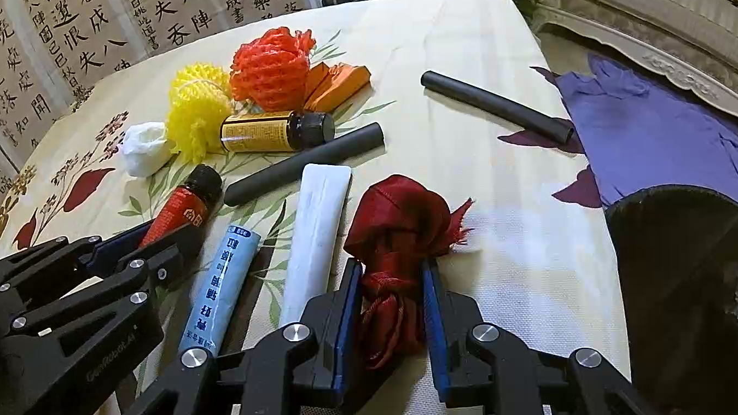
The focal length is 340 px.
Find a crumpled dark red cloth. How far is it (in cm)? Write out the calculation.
Location: (398, 238)
Endpoints: (364, 340), (423, 186)
Span in the image = √((423 − 364)² + (340 − 186)²) = 165 px
Real span ≈ 5.7 cm
Distance from the camera = focal length × real span / span in the image = 340 × 5.7 / 165 = 11.7 cm
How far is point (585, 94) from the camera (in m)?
1.140
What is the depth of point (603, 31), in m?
1.198
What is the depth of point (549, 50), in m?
1.399
